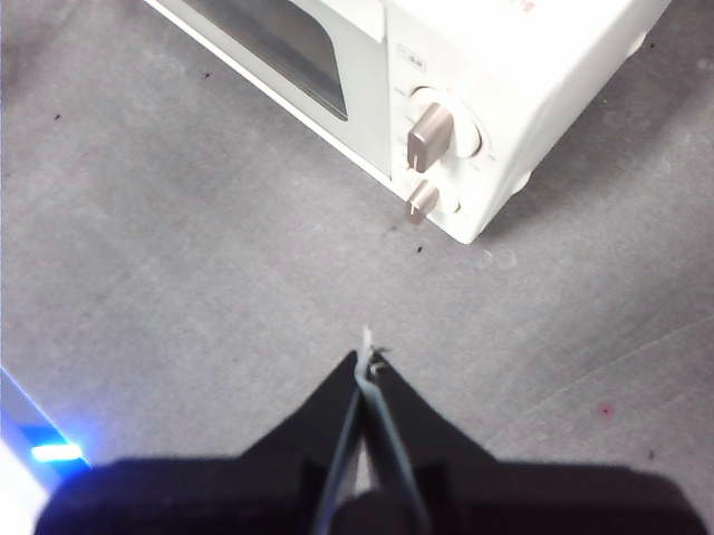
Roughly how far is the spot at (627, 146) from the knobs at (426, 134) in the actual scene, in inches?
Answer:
The distance of the spot at (627, 146) from the knobs at (426, 134) is about 9.4in.
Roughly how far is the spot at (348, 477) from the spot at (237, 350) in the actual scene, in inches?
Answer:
The distance of the spot at (348, 477) from the spot at (237, 350) is about 10.3in.
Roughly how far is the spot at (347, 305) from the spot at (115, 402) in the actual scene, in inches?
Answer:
The distance of the spot at (347, 305) from the spot at (115, 402) is about 6.7in.
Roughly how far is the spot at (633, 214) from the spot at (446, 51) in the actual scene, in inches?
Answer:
The distance of the spot at (633, 214) from the spot at (446, 51) is about 9.7in.
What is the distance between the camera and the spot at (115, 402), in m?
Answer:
In camera coordinates, the spot at (115, 402) has a depth of 0.343m.
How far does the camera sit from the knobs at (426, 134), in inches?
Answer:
The camera sees the knobs at (426, 134) at a depth of 7.7in.
